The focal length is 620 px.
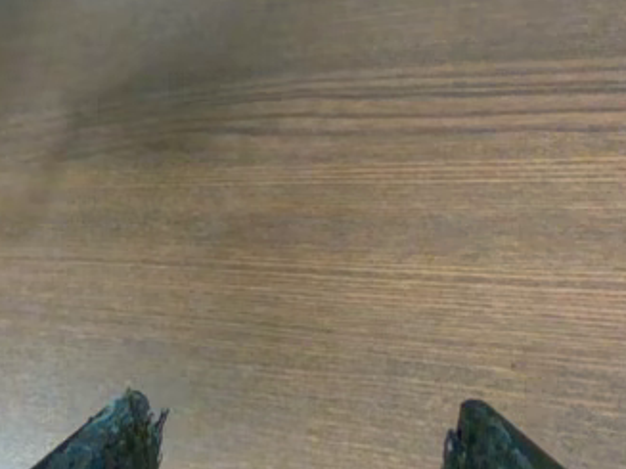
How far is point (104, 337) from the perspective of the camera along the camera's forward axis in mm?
312

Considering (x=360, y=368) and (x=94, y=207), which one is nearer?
(x=360, y=368)

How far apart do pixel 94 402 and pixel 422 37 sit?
0.788 ft

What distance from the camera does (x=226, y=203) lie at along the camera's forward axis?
0.314 m

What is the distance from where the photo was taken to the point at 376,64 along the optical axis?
312 mm

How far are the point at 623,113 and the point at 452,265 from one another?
0.096 meters

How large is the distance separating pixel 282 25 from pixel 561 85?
0.507 ft

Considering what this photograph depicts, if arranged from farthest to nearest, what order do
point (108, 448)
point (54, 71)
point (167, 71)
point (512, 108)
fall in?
1. point (54, 71)
2. point (167, 71)
3. point (512, 108)
4. point (108, 448)

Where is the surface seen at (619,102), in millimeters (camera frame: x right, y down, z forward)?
(130, -56, 262)

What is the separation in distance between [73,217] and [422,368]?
8.32 inches

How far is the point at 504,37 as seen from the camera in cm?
29.2

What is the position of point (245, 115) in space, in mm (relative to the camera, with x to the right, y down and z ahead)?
(-36, -64, 331)

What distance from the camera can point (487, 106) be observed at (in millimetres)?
282

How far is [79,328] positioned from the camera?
0.319m

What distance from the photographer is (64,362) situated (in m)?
0.315

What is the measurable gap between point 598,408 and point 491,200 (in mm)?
91

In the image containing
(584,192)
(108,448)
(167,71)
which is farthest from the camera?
(167,71)

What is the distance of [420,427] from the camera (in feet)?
0.806

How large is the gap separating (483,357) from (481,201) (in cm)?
6.6

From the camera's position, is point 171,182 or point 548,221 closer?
point 548,221

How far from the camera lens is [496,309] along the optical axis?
251 millimetres

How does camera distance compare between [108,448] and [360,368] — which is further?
[360,368]

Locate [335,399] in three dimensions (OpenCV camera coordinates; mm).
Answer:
(9, 68, 261)
